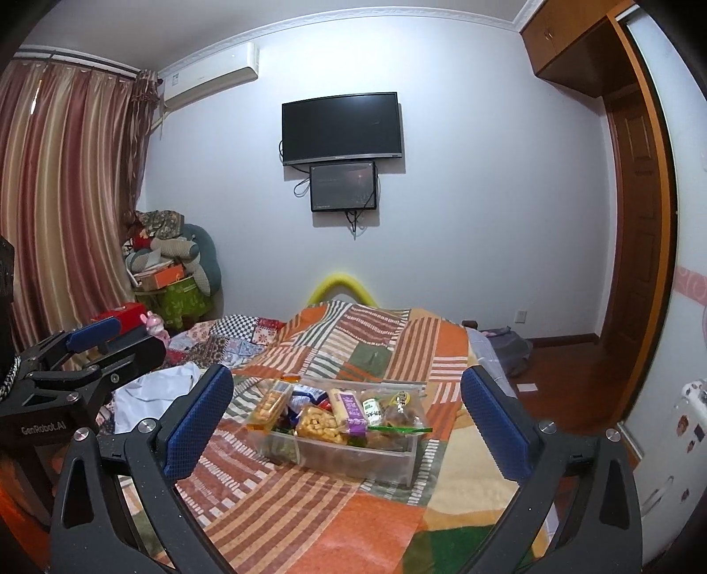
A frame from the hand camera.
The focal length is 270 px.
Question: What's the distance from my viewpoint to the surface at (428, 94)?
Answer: 131.1 cm

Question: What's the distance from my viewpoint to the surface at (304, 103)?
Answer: 137.6 cm

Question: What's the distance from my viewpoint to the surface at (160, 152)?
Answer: 165.4 cm

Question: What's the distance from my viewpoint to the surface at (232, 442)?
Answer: 39.2 cm

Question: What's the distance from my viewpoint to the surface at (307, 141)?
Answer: 144.8 cm

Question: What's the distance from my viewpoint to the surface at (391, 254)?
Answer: 164.8 cm

